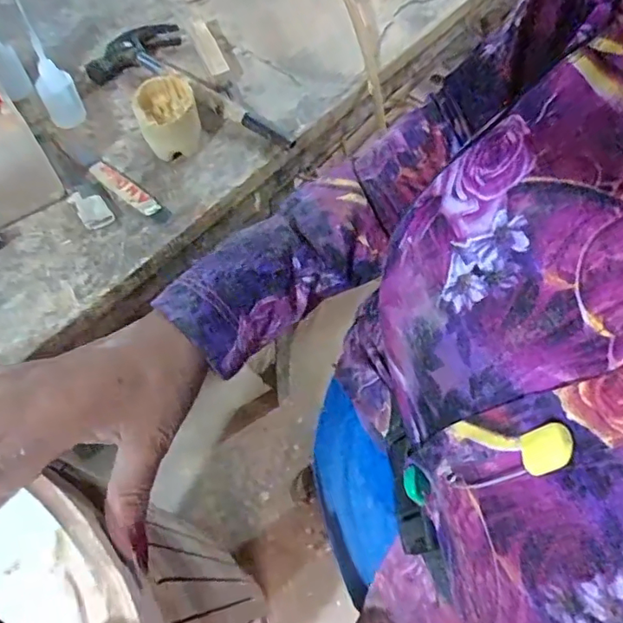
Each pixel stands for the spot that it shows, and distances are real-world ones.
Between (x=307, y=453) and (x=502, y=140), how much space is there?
1069mm

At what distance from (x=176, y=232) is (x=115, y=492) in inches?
10.82

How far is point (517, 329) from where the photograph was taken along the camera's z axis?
17.3cm

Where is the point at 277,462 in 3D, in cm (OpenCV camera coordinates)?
(-7.3, 32.5, 118.4)

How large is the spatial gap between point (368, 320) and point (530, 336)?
17.7cm

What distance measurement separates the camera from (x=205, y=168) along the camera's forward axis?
52.1cm

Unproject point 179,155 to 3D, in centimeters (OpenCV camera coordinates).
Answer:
(-12.5, -14.8, 51.7)

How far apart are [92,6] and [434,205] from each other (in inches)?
23.67

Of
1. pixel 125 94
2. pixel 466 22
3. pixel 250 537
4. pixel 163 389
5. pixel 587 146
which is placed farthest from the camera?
pixel 250 537

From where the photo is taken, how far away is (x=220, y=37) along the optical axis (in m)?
0.606

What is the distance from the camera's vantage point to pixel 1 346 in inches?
17.02

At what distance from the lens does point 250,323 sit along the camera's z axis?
0.964ft

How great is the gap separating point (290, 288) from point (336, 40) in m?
0.417

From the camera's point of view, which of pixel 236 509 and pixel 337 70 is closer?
pixel 337 70

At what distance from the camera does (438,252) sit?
20.3cm

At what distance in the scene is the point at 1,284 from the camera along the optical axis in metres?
0.460

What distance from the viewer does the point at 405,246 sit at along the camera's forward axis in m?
0.228

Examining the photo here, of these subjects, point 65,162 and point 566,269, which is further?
point 65,162

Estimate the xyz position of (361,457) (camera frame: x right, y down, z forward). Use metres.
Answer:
(0.027, 0.078, 0.294)

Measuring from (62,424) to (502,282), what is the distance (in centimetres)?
20.1

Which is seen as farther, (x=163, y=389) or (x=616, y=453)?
(x=163, y=389)

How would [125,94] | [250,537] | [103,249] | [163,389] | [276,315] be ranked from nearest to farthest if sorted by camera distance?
[163,389] < [276,315] < [103,249] < [125,94] < [250,537]

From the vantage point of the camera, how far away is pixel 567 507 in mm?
153
